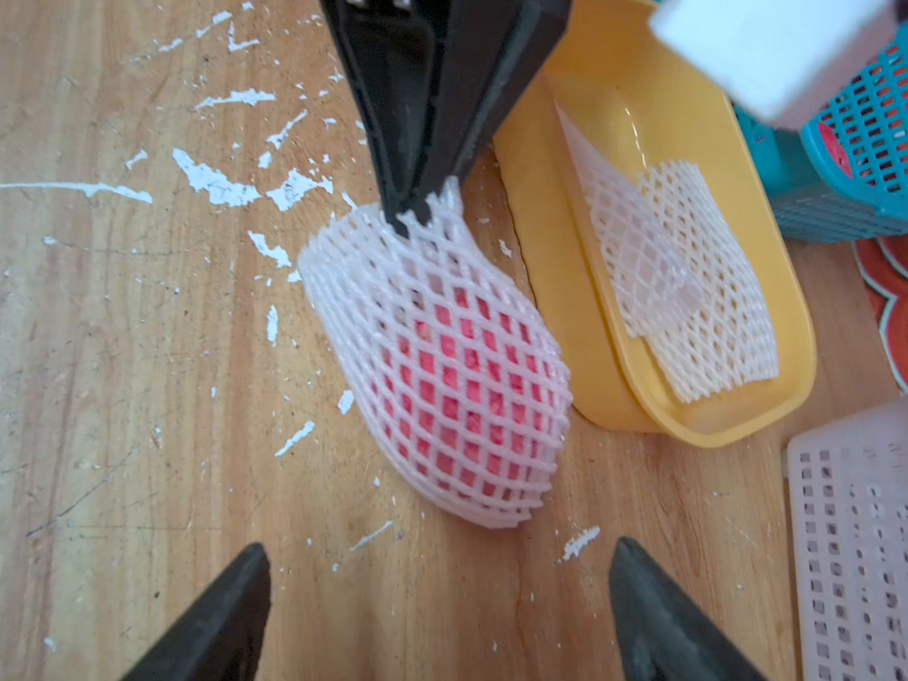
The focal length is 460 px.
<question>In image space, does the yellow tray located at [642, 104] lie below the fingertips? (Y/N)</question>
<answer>N.</answer>
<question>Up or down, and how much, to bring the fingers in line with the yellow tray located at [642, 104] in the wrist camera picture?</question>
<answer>5.7 centimeters up.</answer>
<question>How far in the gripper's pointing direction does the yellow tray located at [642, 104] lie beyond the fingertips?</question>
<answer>31.4 centimeters.</answer>
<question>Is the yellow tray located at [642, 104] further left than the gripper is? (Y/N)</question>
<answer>N.</answer>
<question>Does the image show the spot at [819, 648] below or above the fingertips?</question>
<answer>Below.</answer>
